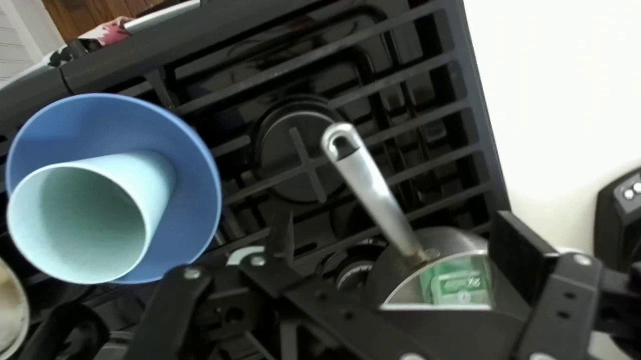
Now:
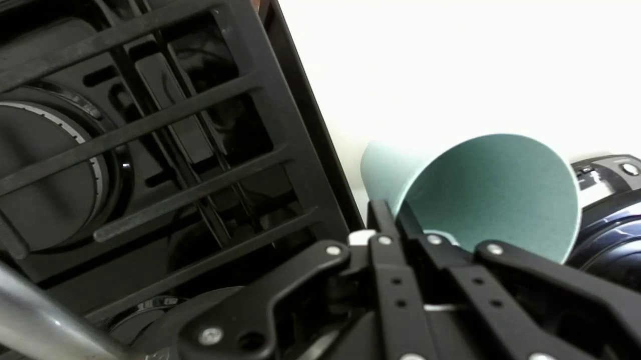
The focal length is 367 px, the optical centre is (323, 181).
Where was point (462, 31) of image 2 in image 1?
[591, 67]
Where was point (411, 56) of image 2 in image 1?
[554, 85]
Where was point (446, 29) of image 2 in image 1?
[580, 66]
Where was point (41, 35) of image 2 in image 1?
[331, 74]
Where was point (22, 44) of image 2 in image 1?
[319, 79]
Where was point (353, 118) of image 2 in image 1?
[510, 125]
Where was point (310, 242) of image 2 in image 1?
[477, 206]
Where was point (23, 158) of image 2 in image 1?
[316, 146]
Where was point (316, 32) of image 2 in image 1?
[493, 70]
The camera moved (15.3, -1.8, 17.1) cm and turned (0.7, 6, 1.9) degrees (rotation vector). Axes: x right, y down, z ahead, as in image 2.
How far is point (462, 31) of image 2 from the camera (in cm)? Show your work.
Same point in image 1: (591, 67)
Lens distortion: small
Corrected for the turn = (591, 67) rotated by (-0.7, -6, -1.9) degrees = (532, 72)
Shift in x = 532 - 462 = 70 px
Pixels from centre = 532 - 323 = 209 px
Depth = (focal length * move right - pixels from centre * move ahead) / shift = (367 * 15.3 - 209 * 17.1) / 70 = (5615.1 - 3573.9) / 70 = 2041.2 / 70 = 29.2 cm
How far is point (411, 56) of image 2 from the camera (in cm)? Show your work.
Same point in image 1: (554, 85)
Lens distortion: small
Corrected for the turn = (554, 85) rotated by (-0.7, -6, -1.9) degrees = (500, 89)
Shift in x = 500 - 411 = 89 px
Pixels from centre = 500 - 323 = 177 px
Depth = (focal length * move right - pixels from centre * move ahead) / shift = (367 * 15.3 - 177 * 17.1) / 89 = (5615.1 - 3026.7) / 89 = 2588.4 / 89 = 29.1 cm
